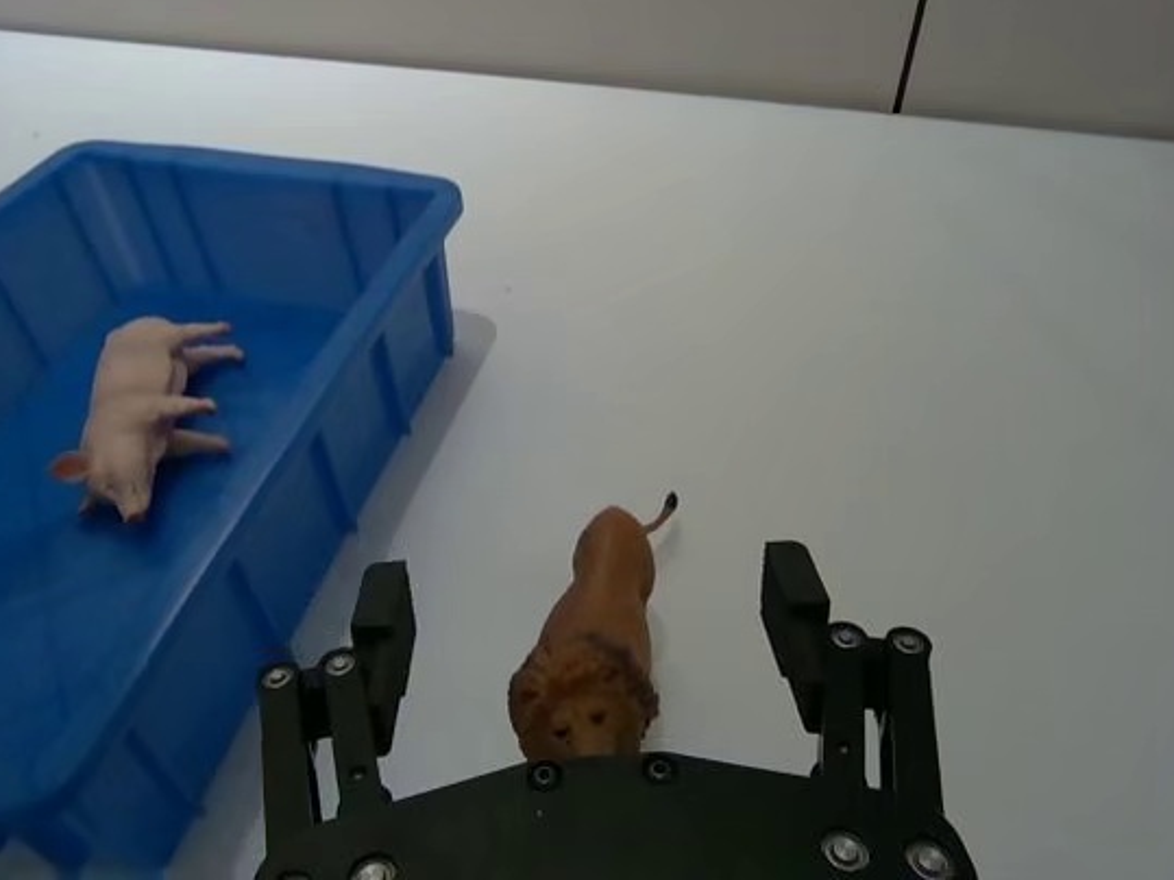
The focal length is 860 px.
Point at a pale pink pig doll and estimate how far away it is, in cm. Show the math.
Pixel: (147, 358)
Edges: (93, 391), (226, 449)
Size in pixels = sqrt((226 - 93)^2 + (449 - 391)^2) = 145 px
Actual size ≈ 5.0 cm
Depth = focal length * actual size / size in pixels = 860 * 5.0 / 145 = 29.7 cm
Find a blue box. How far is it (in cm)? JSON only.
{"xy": [66, 663], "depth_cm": 25.5}
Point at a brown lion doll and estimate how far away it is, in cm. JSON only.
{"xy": [582, 700], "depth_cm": 17.2}
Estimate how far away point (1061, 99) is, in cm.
48.3
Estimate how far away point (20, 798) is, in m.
0.16
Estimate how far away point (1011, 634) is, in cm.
25.8
